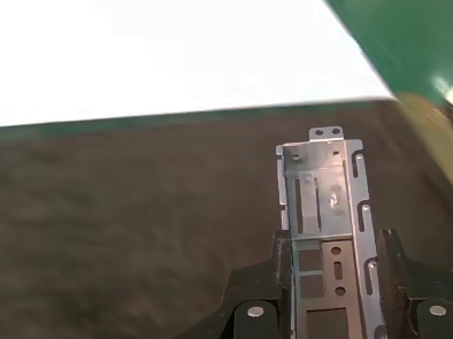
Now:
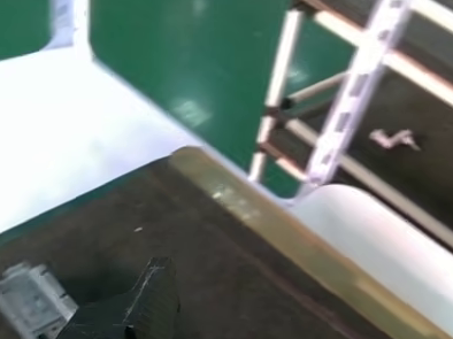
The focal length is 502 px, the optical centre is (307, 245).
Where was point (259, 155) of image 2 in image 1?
hidden
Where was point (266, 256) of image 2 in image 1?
out of view
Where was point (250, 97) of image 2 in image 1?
[425, 90]
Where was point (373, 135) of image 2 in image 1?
out of view
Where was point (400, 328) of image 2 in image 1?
out of view
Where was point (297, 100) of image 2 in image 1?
out of view
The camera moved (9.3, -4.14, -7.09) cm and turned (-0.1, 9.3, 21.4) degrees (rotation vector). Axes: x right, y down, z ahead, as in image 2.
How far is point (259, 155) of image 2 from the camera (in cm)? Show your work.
Same point in image 1: hidden, so can't triangulate
Estimated depth ≈ 126.8 cm
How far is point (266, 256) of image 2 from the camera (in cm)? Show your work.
Same point in image 1: out of view, so can't triangulate
Estimated depth ≈ 43.4 cm
